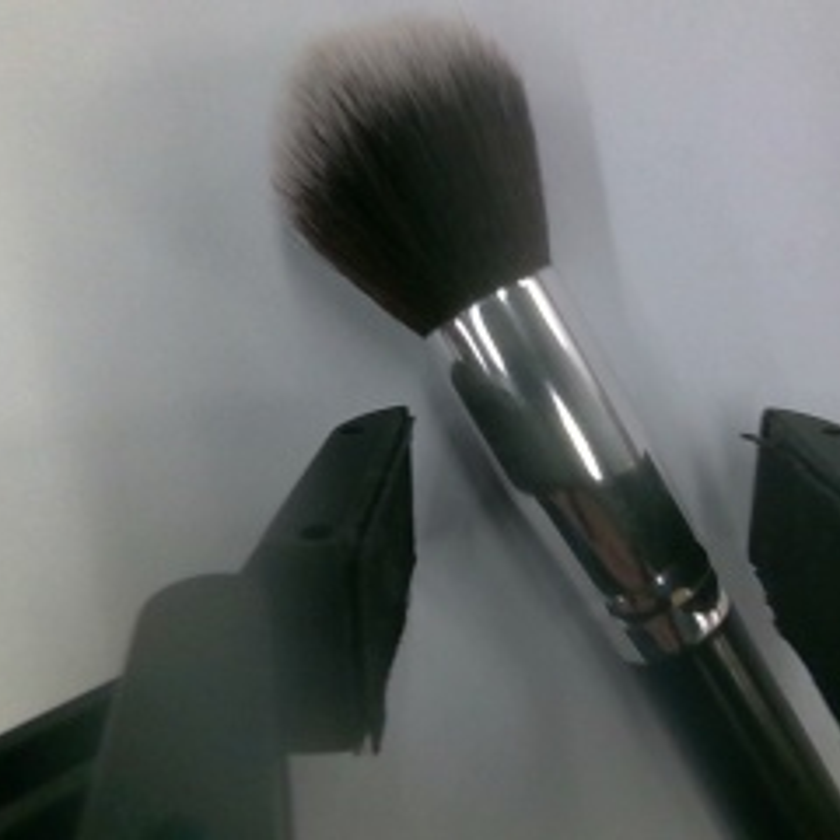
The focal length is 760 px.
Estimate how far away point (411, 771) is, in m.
0.114
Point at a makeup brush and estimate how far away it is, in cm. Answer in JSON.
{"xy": [407, 155], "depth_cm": 8.3}
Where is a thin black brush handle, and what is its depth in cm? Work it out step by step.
Position in the image: (712, 687)
Endpoints: (706, 777), (797, 724)
Apparent span = sqrt((797 - 706)^2 + (777 - 724)^2) = 105 px
True span: about 1.4 cm
Depth = focal length * true span / apparent span = 760 * 1.4 / 105 = 10.1 cm
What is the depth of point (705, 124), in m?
0.108
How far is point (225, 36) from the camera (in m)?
0.106
